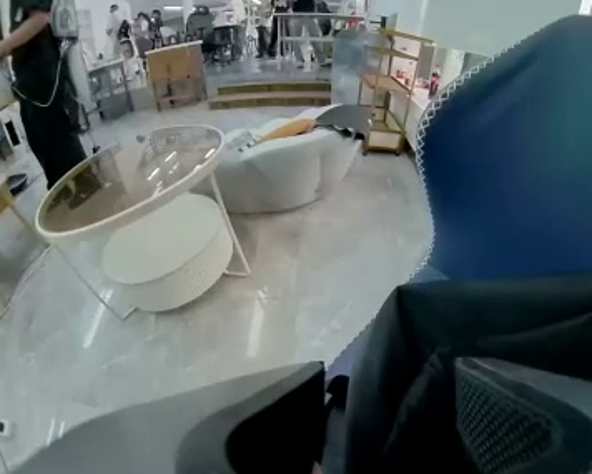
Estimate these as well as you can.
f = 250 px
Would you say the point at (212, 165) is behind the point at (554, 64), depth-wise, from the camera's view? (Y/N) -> Y
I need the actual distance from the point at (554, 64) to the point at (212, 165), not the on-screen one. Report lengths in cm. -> 70.8 centimetres
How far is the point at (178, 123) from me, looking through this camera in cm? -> 261.6 centimetres
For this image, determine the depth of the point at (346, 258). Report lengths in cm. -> 95.6 centimetres
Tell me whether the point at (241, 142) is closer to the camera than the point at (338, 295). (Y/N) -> N
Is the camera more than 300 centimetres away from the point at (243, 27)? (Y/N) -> Y
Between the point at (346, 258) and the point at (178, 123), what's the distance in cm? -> 253.8 centimetres
